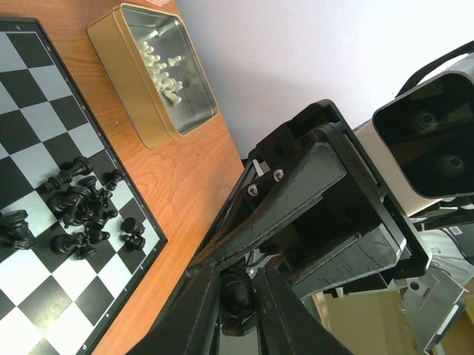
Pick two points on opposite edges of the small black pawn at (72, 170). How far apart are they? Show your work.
Real size: about 4.5 cm
Edges: (43, 186), (89, 162)
Apparent size = sqrt((89 - 43)^2 + (186 - 162)^2) = 52 px
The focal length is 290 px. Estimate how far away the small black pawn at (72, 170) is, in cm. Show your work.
Distance = focal length * real size / apparent size = 290 * 4.5 / 52 = 25.1 cm
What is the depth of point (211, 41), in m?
0.717
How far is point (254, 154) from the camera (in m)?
0.187
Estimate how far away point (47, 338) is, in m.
0.220
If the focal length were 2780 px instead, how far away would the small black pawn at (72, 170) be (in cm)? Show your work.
Distance = focal length * real size / apparent size = 2780 * 4.5 / 52 = 240.6 cm
